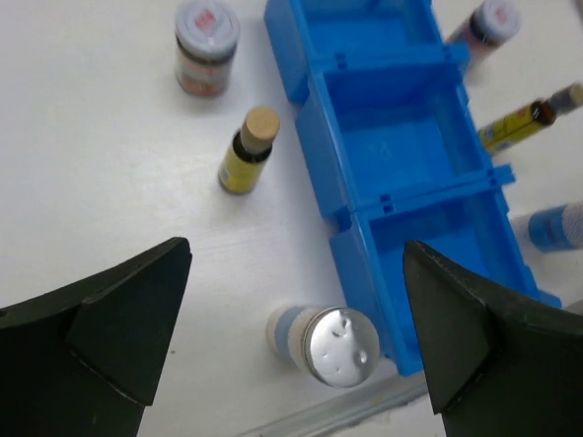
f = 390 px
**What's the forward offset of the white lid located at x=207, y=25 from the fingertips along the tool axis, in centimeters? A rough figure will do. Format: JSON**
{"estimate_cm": 29}

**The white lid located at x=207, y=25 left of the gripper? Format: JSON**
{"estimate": true}

